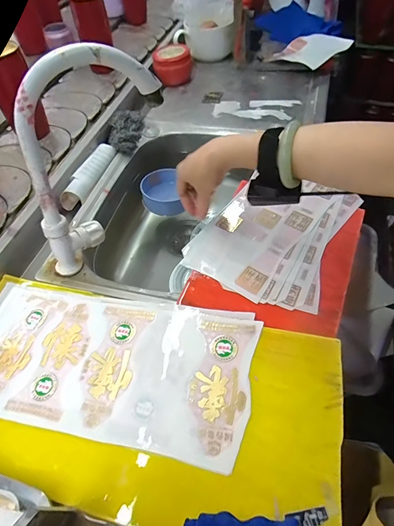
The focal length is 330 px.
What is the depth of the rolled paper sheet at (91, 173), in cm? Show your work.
Opposite edges: (108, 144), (63, 209)
True span ~ 16.1 cm
Apparent span = sqrt((108 - 63)**2 + (209 - 144)**2) = 79 px
Distance from the camera = focal length * true span / apparent span = 330 * 16.1 / 79 = 67.3 cm
